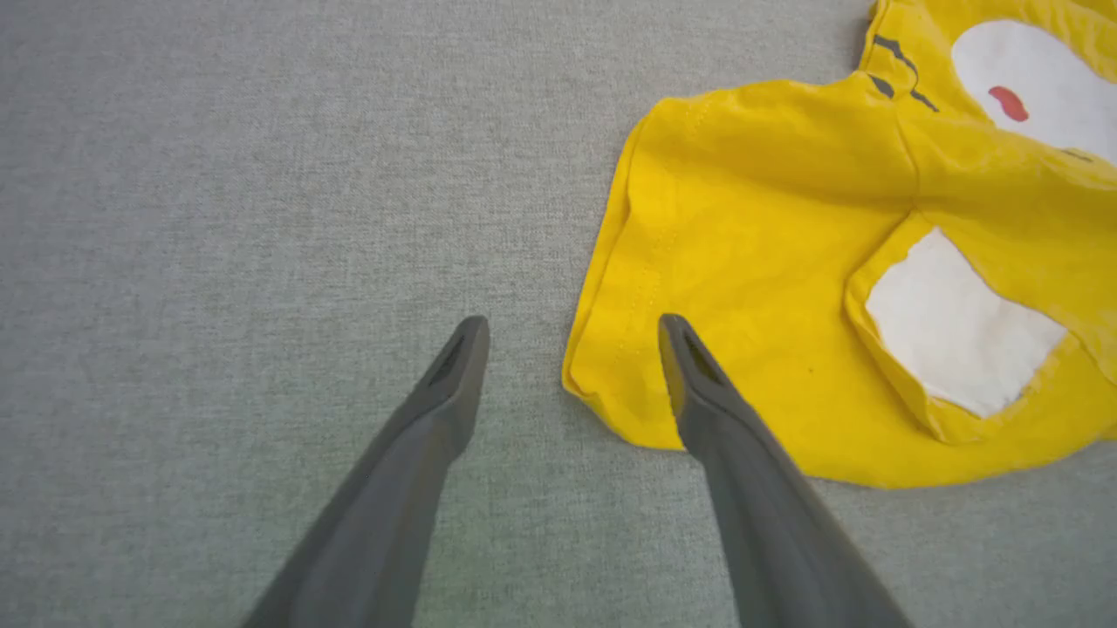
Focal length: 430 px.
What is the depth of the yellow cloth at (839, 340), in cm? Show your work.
Real size ≈ 13.8 cm
Edges: (839, 82), (839, 480)
Size in pixels = 480 − 82 = 398 px
Distance from the camera = focal length × real size / size in pixels = 430 × 13.8 / 398 = 14.9 cm
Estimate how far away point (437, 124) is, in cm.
16.1
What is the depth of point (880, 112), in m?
0.147
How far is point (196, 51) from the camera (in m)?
0.166
